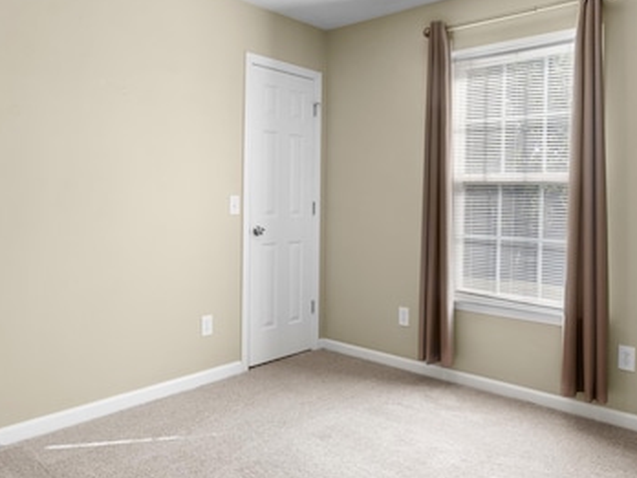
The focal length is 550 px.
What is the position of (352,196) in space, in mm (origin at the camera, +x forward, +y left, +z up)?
(4245, -267, 334)

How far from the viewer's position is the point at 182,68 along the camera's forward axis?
344 centimetres

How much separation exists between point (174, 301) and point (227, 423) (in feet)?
2.84

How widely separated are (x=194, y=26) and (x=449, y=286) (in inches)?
92.3

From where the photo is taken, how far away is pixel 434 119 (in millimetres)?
3601

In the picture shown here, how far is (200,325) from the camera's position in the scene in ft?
12.1

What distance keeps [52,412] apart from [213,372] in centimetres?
102

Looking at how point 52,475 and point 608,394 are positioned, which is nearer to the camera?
point 52,475

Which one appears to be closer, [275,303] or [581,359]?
[581,359]

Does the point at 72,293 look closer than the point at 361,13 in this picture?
Yes

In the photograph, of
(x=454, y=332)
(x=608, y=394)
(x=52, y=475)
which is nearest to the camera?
(x=52, y=475)

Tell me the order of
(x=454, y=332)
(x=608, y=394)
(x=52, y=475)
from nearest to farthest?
(x=52, y=475)
(x=608, y=394)
(x=454, y=332)

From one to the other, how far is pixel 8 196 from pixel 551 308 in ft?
9.88

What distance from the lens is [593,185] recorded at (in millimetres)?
2870

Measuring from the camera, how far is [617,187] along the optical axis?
290 centimetres

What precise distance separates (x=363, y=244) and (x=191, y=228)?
1.31 meters

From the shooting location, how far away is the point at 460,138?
3609mm

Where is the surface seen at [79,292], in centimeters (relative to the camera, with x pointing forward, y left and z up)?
(308, 129, -28)

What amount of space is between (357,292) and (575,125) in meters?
2.01

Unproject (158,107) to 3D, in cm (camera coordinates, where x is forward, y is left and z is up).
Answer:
(334, 97, 81)

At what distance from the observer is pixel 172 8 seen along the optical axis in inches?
132

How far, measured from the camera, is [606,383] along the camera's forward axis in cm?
294

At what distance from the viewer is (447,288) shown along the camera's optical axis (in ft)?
11.8
